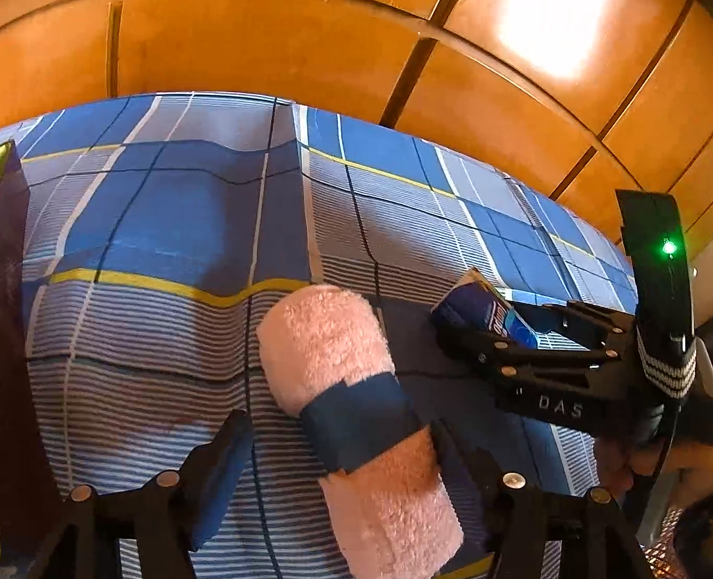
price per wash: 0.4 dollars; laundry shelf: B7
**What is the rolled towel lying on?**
A plaid bedsheet

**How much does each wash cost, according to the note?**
Each wash costs 0.4 dollars.

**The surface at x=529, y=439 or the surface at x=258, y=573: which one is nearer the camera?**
The surface at x=258, y=573.

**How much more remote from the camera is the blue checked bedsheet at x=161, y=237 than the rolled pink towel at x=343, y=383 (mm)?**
49 mm.

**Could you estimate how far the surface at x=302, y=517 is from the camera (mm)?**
105 mm.

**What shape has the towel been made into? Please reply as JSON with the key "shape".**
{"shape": "cylinder"}

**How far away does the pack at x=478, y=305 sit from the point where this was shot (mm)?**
189 mm.

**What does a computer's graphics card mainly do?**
Renders images for display

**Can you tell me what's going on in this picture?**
A gripper is poised around a rolled pink towel with a dark band, on a bed with a blue checked cover. On the right, a second black gripper marked DAS, with a green light on it, is by a small blue packet. Shiny orange-brown wooden panels rise behind the bed.

